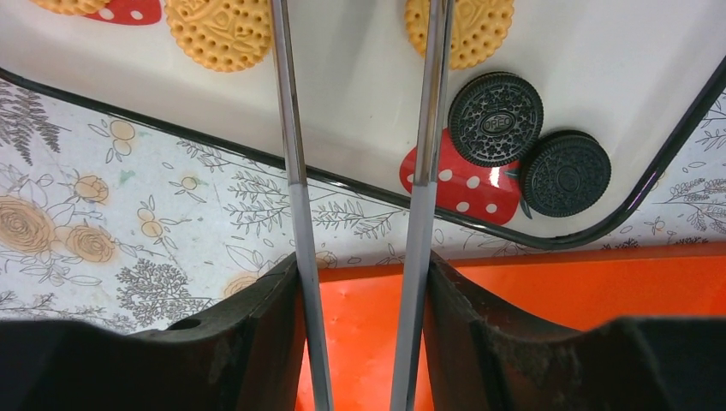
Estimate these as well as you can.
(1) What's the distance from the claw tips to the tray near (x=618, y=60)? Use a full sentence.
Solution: Measured at the fingertips, my distance to the tray is 0.161 m.
